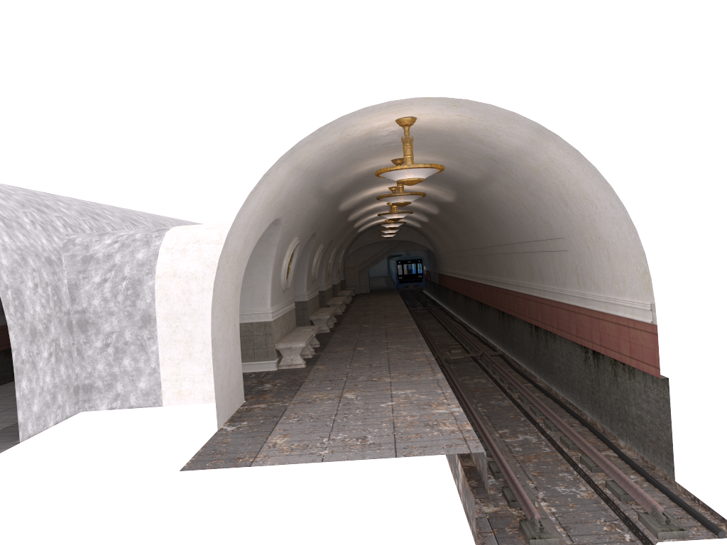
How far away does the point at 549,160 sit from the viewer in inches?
351

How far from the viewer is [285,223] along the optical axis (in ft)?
38.2

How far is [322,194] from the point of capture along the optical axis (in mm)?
12975

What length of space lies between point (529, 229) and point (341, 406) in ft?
20.1

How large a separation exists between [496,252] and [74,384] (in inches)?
459

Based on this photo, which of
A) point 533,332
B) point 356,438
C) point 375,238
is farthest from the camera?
point 375,238

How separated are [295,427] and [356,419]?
30.6 inches

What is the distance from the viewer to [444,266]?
33.5m

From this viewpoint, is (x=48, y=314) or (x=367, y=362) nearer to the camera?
(x=48, y=314)

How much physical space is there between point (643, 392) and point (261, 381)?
246 inches

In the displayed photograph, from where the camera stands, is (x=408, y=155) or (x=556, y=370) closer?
(x=408, y=155)

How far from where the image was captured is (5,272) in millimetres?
8366

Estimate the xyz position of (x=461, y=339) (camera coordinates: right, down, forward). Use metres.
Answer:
(3.40, 2.32, 21.80)

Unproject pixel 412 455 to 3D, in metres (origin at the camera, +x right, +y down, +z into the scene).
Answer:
(0.50, 1.87, 6.43)

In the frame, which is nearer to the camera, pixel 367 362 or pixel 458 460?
pixel 458 460

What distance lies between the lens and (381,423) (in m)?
7.80

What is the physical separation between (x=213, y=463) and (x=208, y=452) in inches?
17.0

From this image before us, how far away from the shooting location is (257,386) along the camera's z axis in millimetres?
10815

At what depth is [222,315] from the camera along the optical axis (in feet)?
28.1

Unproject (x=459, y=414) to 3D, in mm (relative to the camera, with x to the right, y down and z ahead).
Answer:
(1219, 1794, 7976)

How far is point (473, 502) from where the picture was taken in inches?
257

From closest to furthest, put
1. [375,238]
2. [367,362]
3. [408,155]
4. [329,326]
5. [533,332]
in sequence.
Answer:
[408,155] → [367,362] → [533,332] → [329,326] → [375,238]

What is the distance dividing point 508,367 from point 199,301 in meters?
9.37
